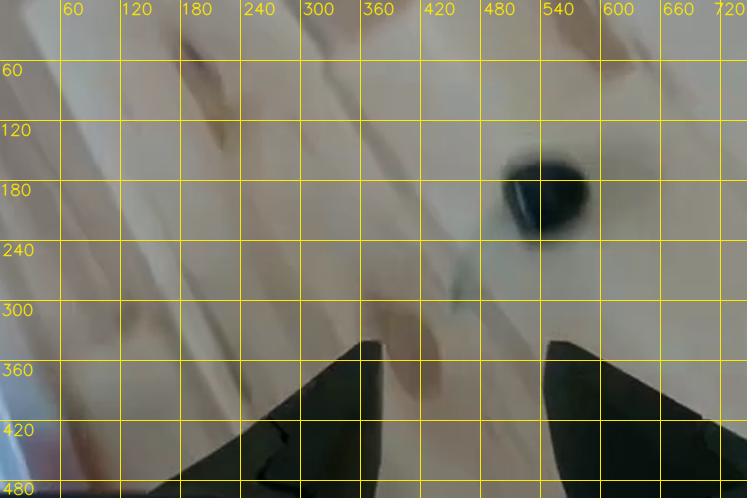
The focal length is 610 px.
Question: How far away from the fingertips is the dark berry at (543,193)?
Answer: The separation between the fingertips and the dark berry at (543,193) measures 3.7 inches.

